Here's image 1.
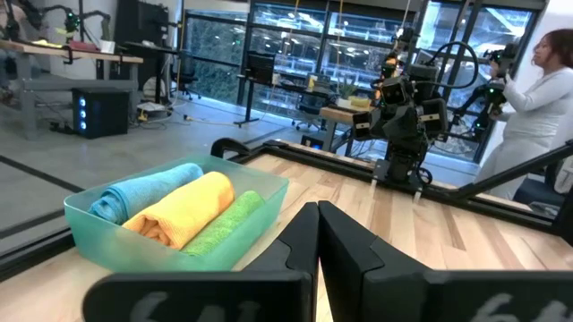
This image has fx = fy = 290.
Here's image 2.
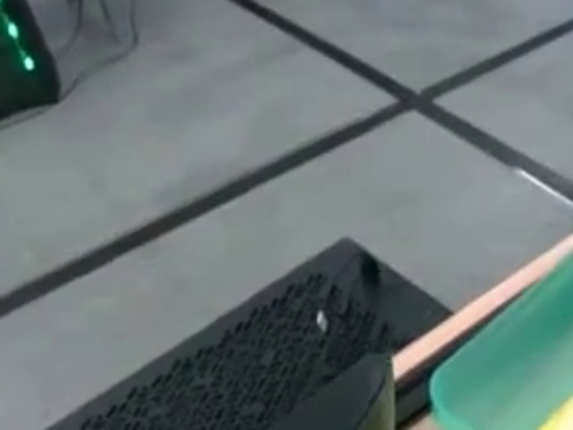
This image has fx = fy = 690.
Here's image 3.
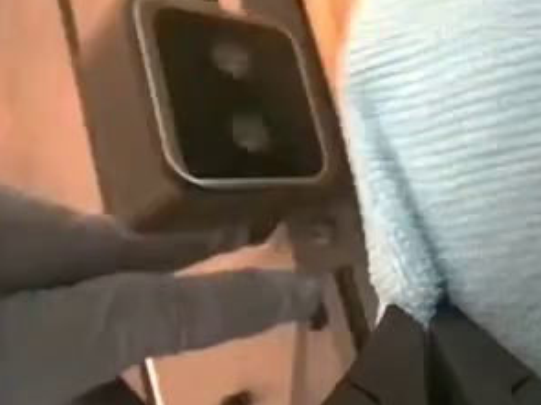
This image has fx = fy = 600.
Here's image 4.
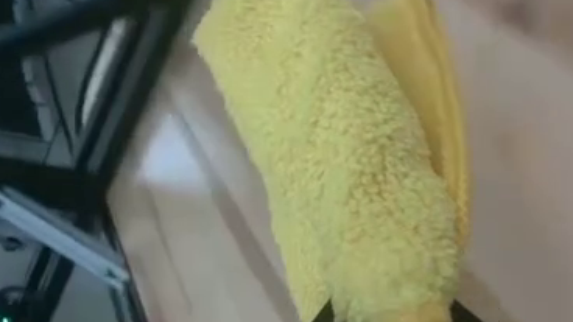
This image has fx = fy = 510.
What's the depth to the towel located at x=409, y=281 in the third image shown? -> Roughly 0.3 ft.
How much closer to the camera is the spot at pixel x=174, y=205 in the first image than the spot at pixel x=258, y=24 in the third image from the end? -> 8.2 ft.
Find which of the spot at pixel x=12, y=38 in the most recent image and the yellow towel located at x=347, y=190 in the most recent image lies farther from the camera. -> The spot at pixel x=12, y=38 in the most recent image.
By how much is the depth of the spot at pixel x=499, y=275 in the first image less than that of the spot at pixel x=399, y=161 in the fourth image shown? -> 0.2 ft.
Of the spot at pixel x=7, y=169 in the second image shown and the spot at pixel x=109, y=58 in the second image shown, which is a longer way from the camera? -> The spot at pixel x=109, y=58 in the second image shown.
